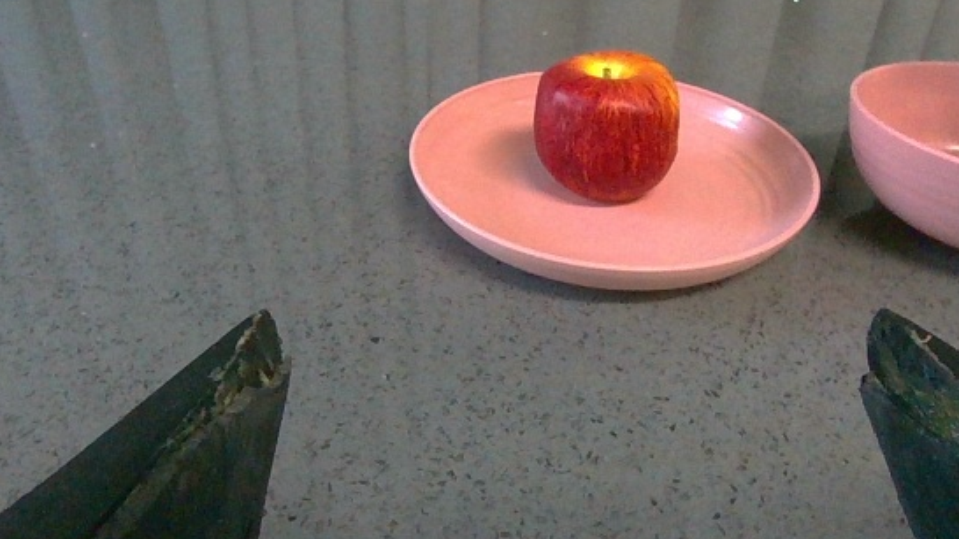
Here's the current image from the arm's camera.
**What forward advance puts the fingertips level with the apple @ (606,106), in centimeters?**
Looks like 20.4 centimeters.

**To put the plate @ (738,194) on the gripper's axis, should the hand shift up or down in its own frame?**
In the gripper's own frame, pointing straight at the plate @ (738,194) requires the gripper to move down.

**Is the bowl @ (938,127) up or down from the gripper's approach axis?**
In the tool frame, pointing straight at the bowl @ (938,127) requires the gripper to move down.

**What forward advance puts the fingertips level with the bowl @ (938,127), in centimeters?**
Looks like 26.3 centimeters.

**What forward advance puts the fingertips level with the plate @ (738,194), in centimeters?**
Looks like 21.8 centimeters.

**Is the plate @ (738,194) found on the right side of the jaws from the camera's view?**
yes

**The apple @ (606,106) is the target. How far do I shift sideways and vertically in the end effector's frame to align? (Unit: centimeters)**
You'd move 3.9 centimeters to the right and 5.9 centimeters down.

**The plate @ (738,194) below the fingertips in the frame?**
No.

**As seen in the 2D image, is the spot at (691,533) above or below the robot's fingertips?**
In the 2D image, the spot at (691,533) is below the robot's fingertips.

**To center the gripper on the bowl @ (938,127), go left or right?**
Right, that's it.

